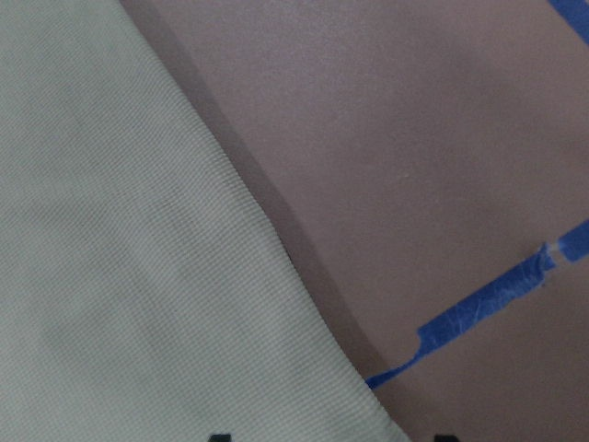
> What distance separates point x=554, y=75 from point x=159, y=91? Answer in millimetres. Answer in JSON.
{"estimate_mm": 163}
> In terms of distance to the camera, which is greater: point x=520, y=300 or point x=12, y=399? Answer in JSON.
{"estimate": "point x=12, y=399"}
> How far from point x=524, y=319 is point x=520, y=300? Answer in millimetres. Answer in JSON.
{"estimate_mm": 7}
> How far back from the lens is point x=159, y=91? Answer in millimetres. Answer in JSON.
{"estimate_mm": 194}
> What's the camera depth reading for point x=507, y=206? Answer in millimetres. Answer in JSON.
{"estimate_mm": 158}
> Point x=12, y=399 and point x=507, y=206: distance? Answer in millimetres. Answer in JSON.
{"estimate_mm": 229}
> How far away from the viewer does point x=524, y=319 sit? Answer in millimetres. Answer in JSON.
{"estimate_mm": 152}
